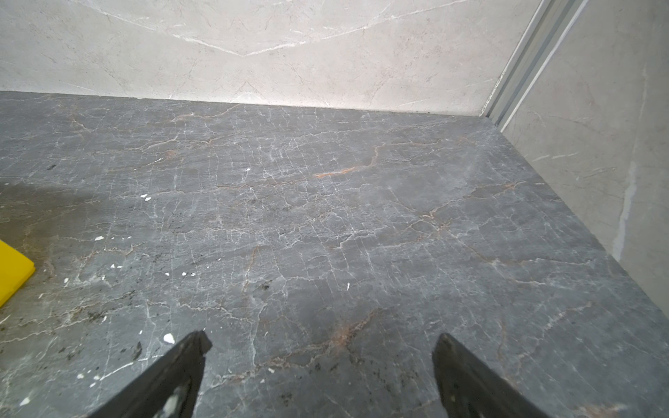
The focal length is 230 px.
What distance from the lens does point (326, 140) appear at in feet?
1.095

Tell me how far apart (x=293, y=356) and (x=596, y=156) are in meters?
0.418

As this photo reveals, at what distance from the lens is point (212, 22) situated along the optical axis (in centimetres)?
34.3

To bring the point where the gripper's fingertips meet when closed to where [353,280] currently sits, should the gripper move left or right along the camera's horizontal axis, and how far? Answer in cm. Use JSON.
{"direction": "right", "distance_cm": 2.8}

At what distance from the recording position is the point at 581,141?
0.309m

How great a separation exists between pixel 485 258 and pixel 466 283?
3.7 cm

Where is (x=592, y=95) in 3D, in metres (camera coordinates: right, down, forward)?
(0.351, -0.137, 0.305)

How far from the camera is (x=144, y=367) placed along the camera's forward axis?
154 mm

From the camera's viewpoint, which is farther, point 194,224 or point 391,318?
point 194,224

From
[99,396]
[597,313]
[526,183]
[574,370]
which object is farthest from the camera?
[526,183]

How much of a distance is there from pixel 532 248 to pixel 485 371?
0.224 m

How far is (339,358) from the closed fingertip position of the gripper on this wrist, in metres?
0.084

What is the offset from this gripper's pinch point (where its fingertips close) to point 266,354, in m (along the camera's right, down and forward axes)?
(-0.037, 0.044, 0.068)

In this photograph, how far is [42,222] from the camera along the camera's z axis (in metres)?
0.222

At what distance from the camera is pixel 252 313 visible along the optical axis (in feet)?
0.587

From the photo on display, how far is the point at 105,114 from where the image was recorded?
349 millimetres

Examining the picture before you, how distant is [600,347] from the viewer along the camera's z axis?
174 millimetres

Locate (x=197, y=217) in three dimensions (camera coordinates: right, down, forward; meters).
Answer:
(-0.124, 0.009, 0.235)

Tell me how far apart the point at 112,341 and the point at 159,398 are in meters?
0.141

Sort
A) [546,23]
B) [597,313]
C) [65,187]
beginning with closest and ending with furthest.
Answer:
[597,313]
[65,187]
[546,23]

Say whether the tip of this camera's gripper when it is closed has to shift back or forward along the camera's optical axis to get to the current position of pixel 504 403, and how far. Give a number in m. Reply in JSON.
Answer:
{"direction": "back", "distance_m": 0.035}

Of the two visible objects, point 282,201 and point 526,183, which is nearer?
point 282,201

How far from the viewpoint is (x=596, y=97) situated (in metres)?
0.301

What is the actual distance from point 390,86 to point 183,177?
13.44 inches

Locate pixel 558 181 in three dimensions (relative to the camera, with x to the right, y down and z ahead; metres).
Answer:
(0.326, -0.034, 0.323)

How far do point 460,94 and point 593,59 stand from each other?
0.492 feet

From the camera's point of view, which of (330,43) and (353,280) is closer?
(353,280)
